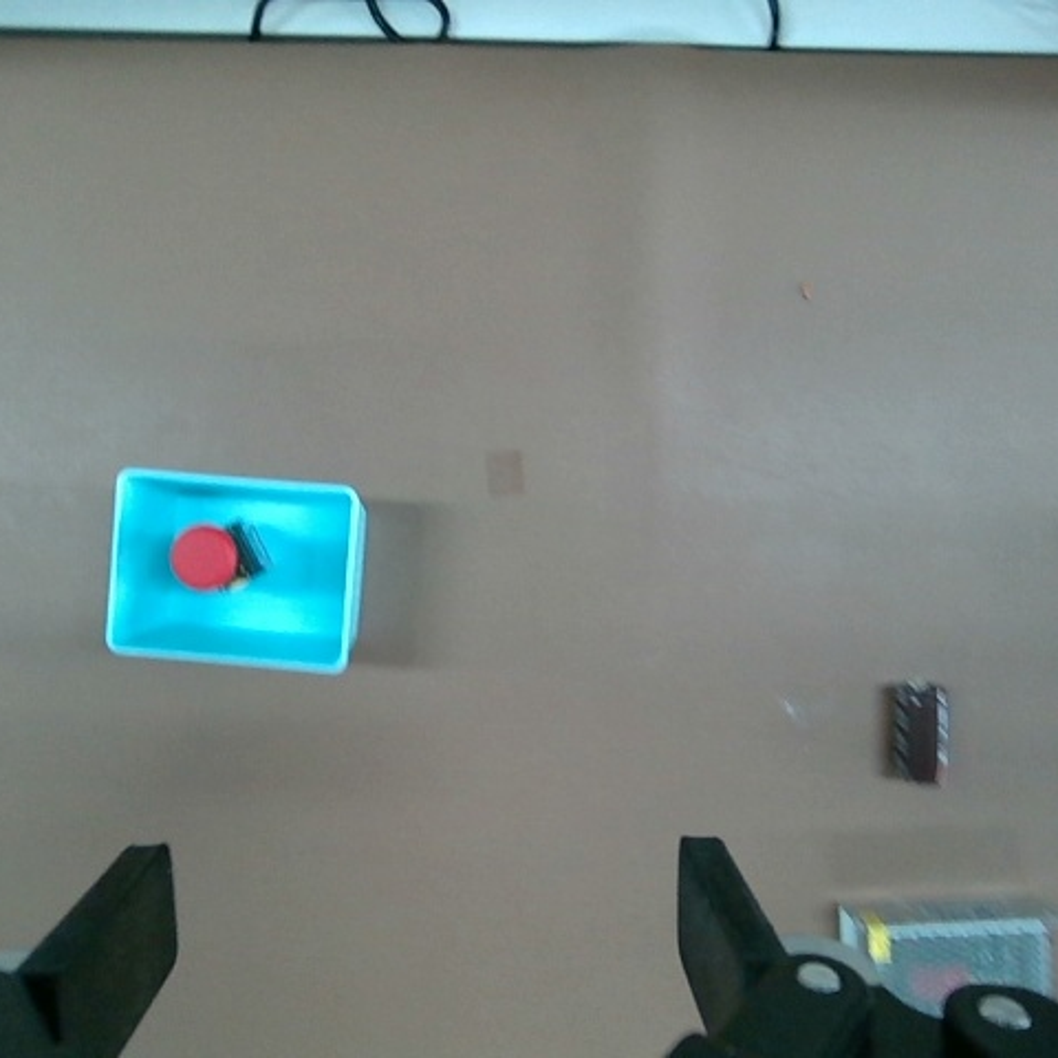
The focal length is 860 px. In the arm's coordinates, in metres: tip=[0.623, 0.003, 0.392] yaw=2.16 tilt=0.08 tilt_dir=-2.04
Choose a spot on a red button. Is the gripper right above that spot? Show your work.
Red button: at (206, 552)
Going straight down, the gripper lands at: (494, 617)
Error right in the picture ≈ -0.163 m
Error up in the picture ≈ 0.051 m
Picture right, in the arm's axes = (cos(yaw), sin(yaw)) = (cos(2.16), sin(2.16)) = (-0.556, 0.831)
Picture up, in the arm's axes = (-sin(yaw), cos(yaw)) = (-0.831, -0.556)
Move = error right · picture right + error up · picture up = -0.163 · (-0.556, 0.831) + 0.051 · (-0.831, -0.556) = (0.048, -0.164) m
New position = tip + move = (0.623, 0.003) + (0.048, -0.164) = (0.671, -0.161) m
Length of the move = √(0.048² + (-0.164)²) = 0.171 m
Lined up (within 0.02 m)? 0.171 ≥ 0.02, so no
